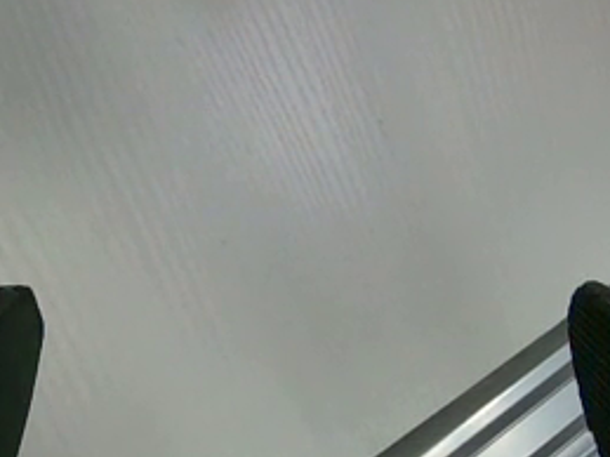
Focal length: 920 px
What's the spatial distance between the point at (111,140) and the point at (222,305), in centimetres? About 7.5 cm.
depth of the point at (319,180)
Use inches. About 13.8 in.
